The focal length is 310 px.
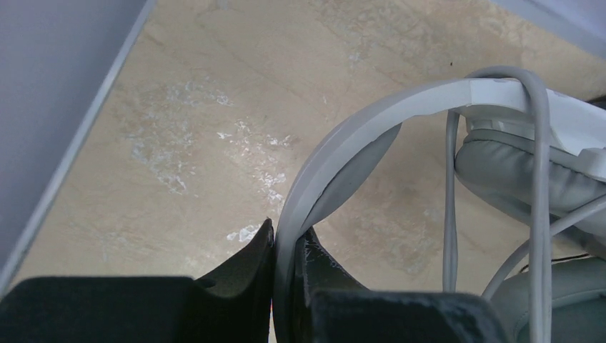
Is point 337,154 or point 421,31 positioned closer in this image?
point 337,154

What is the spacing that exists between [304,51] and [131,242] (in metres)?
0.278

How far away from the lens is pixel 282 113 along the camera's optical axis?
327 mm

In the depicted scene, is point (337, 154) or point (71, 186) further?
point (71, 186)

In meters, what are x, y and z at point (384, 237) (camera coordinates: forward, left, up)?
(0.326, -0.082, -0.067)

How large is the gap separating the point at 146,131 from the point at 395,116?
30.2cm

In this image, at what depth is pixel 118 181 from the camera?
332 millimetres

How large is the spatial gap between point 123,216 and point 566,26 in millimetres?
513

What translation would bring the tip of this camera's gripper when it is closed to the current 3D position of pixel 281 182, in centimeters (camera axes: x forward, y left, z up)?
(17.9, 2.0, 1.6)

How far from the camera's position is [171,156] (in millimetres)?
330

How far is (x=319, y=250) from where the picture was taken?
103 mm

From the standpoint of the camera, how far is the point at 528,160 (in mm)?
124

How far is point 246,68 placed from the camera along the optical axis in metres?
0.327

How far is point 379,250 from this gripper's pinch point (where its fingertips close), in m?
0.205

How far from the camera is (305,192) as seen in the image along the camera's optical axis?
0.355 feet

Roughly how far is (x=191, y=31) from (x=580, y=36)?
1.348ft

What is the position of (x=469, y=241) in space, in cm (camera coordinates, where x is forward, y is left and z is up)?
(32.4, -17.1, -7.1)

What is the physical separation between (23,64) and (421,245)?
0.420 metres

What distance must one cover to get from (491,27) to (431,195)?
0.188 metres

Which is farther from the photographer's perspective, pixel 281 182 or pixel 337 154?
pixel 281 182

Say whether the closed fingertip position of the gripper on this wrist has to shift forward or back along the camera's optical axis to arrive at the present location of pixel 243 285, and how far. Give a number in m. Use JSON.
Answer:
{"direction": "back", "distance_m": 0.077}

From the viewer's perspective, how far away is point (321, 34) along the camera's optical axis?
32.5 cm

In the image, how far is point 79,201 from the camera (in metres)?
0.333

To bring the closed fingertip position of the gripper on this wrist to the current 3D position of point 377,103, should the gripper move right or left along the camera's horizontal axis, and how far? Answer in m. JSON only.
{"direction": "right", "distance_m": 0.034}

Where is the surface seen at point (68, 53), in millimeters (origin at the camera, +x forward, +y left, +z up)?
(307, 243, 122)
